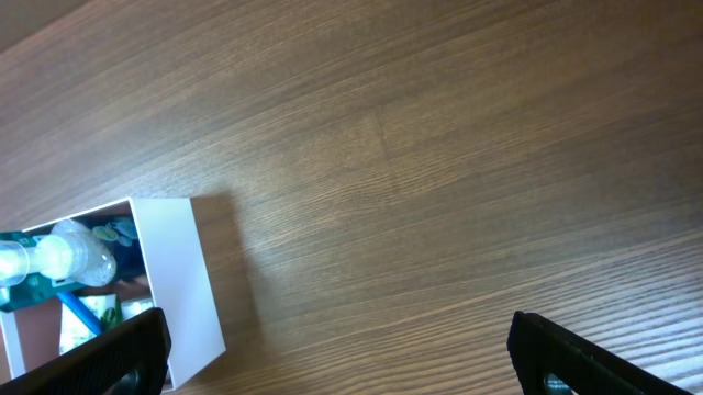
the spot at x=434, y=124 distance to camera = 14.9 in
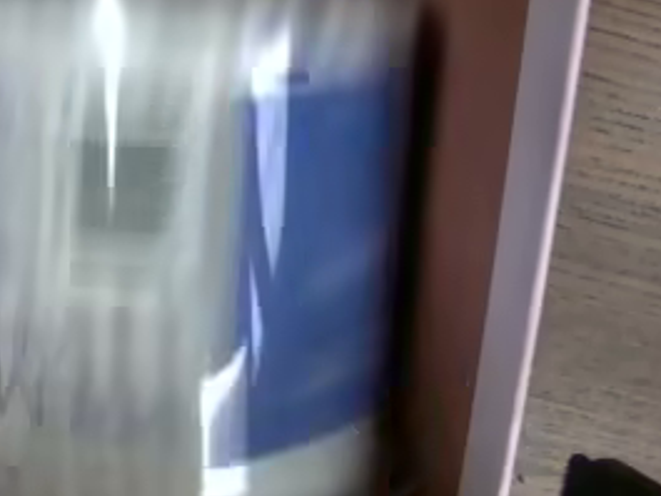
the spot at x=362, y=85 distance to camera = 4.5 in
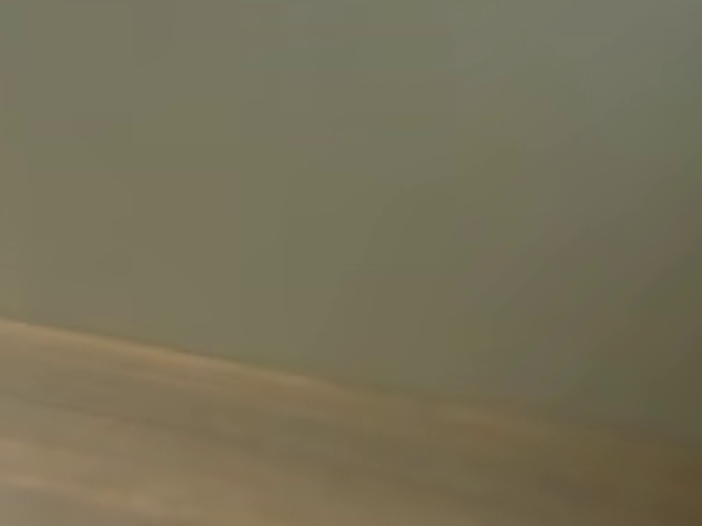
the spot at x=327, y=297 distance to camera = 24.7 in
